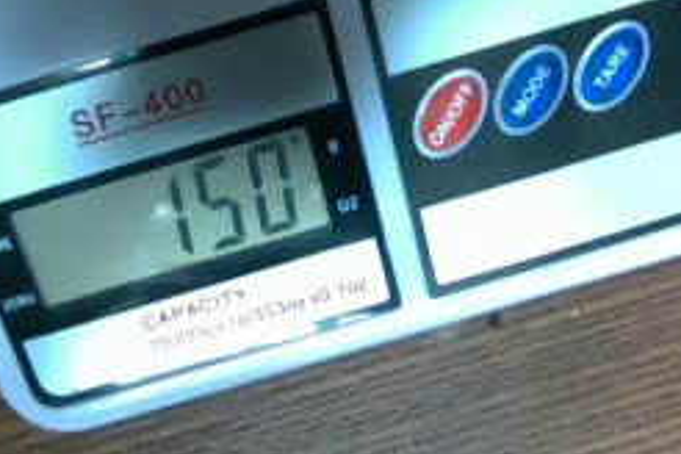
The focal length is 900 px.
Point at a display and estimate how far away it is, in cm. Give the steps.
Position in the image: (236, 200)
Opposite edges: (28, 260), (317, 174)
Size in pixels = √((317 − 28)² + (260 − 174)²) = 302 px
True size ≈ 5.2 cm
Depth = focal length × true size ÷ size in pixels = 900 × 5.2 ÷ 302 = 15.5 cm
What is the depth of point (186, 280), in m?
0.159
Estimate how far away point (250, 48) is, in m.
0.147
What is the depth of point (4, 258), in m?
0.155
